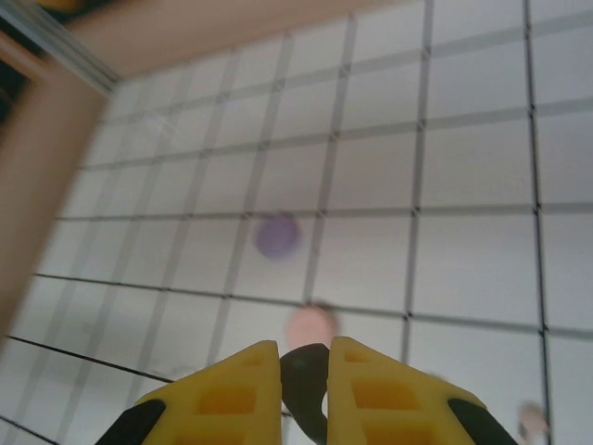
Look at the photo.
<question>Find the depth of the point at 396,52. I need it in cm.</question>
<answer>44.0 centimeters</answer>
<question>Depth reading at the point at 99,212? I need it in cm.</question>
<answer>59.1 centimeters</answer>
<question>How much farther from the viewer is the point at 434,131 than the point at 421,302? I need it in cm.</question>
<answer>5.9 centimeters</answer>
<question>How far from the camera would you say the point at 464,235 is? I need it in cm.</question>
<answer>32.2 centimeters</answer>
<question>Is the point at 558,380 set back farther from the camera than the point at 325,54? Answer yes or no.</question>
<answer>No</answer>
